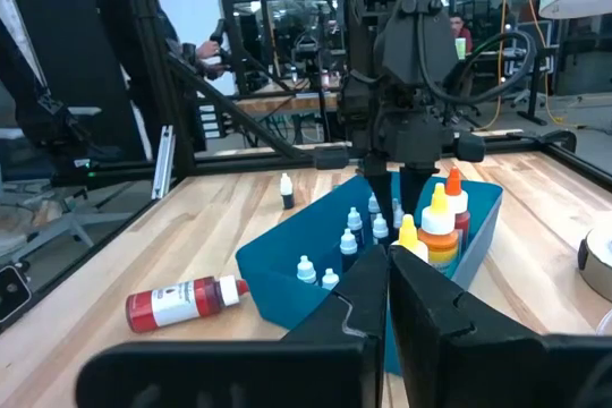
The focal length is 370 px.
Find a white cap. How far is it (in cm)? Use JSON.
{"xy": [305, 268], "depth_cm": 34.5}
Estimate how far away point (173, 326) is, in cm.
34.3
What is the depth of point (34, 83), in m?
0.689
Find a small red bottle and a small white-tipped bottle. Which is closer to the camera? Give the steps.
Small red bottle: at (181, 302), depth ≈ 33.4 cm
Small white-tipped bottle: at (285, 186), depth ≈ 56.6 cm
Depths: 33.4 < 56.6
Closer to the camera: small red bottle
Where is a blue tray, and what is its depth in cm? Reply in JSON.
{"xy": [305, 236], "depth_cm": 40.3}
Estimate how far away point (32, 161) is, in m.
2.007
